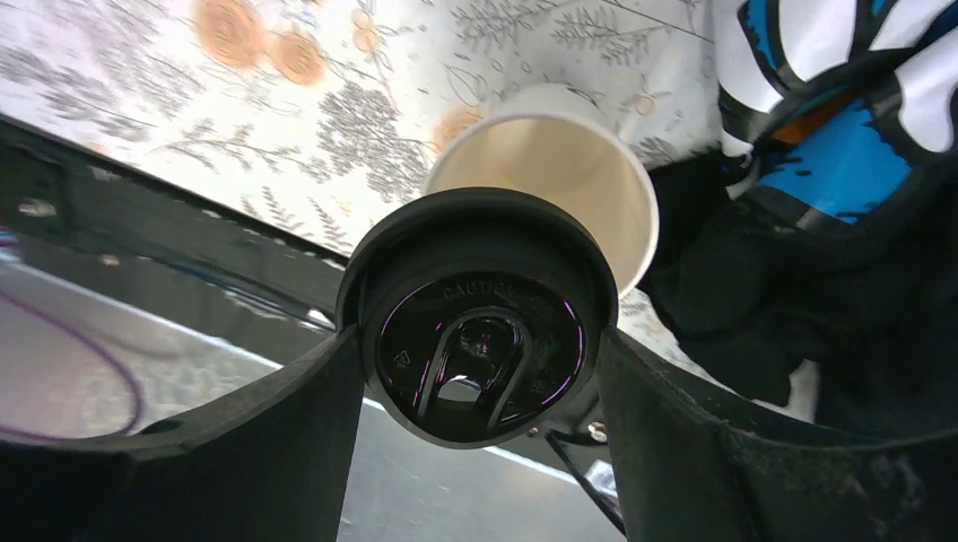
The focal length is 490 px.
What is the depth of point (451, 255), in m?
0.126
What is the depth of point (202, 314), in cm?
38.8
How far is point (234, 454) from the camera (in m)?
0.070
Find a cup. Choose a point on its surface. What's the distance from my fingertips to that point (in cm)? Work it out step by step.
Where the fingertips would meet: at (481, 336), depth ≈ 14.9 cm
Cup: at (543, 149), depth ≈ 27.7 cm
Ahead = object depth − fingertip depth = 27.7 − 14.9 = 12.8 cm
Right of the fingertips ≈ 3.5 cm
Down from the fingertips ≈ -9.0 cm
Distance = √(ahead² + right² + down²) = √(12.8² + 3.5² + (-9.0)²) = 16.0 cm
